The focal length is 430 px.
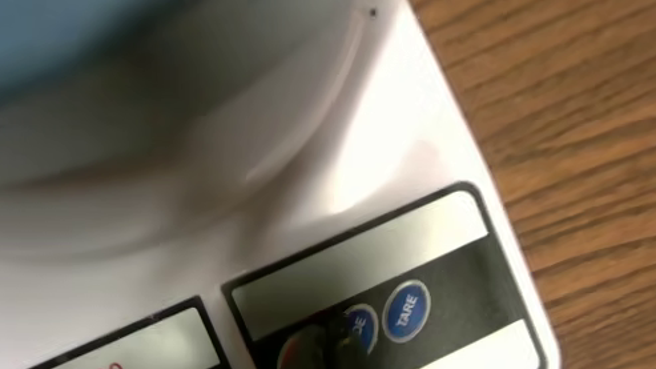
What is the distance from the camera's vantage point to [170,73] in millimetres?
106

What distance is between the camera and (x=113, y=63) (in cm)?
10.6

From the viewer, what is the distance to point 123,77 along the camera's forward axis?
106 mm

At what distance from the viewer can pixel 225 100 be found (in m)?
0.104

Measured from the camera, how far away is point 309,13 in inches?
4.34

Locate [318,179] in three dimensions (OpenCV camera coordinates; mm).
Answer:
(-2, -1, 106)

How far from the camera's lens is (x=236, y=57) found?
0.108 meters

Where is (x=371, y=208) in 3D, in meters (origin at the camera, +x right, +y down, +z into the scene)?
(0.011, 0.006, 0.107)

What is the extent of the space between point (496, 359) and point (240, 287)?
0.067 m

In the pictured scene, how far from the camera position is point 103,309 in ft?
0.328

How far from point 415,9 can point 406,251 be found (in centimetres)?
8.0

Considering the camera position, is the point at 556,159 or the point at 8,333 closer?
the point at 8,333

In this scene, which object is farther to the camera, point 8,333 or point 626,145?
point 626,145

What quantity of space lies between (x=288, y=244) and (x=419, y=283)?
0.034 meters

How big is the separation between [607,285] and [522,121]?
0.183ft

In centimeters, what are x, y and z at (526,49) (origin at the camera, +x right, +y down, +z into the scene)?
(6.4, -4.3, 13.9)

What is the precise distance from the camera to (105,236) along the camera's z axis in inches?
3.88

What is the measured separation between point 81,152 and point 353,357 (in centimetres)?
7.5

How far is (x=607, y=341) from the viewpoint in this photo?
125 millimetres
